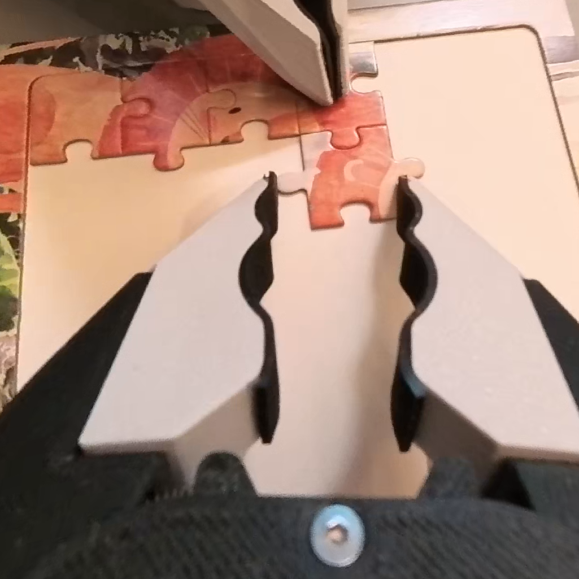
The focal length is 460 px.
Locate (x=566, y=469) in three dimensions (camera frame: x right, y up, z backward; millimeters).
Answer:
(37, -23, -61)

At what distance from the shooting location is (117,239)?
0.521ft

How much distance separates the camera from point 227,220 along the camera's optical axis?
11.0cm

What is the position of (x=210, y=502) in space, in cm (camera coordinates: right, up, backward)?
(-0.8, -2.4, -5.8)

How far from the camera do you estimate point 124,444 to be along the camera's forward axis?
7.0 cm

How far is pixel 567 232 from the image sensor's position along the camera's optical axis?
0.463ft

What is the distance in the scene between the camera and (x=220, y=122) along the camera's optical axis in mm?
159

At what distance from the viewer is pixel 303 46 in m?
0.130

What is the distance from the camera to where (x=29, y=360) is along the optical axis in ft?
0.517

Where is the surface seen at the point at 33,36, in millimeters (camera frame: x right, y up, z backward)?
(-96, 97, -171)

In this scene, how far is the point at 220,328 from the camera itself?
0.084m

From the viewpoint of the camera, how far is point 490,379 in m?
0.072
